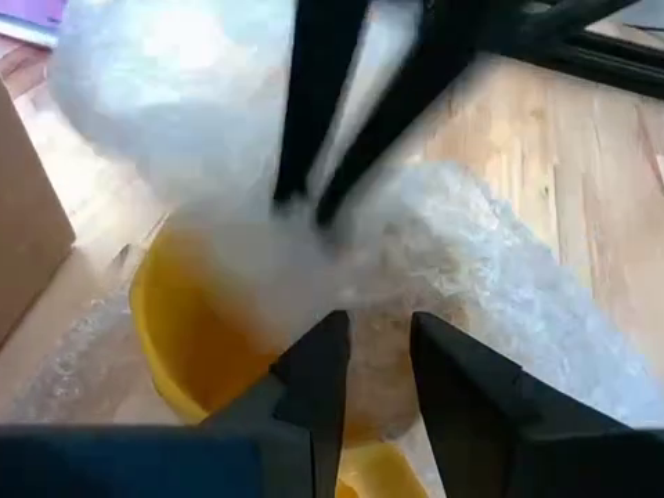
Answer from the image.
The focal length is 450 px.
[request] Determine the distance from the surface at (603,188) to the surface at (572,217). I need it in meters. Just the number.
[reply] 0.05
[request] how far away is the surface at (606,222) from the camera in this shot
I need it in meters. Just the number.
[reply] 0.29
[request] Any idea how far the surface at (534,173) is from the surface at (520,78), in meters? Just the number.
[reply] 0.13
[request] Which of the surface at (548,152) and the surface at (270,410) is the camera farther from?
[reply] surface at (548,152)
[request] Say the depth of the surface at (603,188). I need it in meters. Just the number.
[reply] 0.31
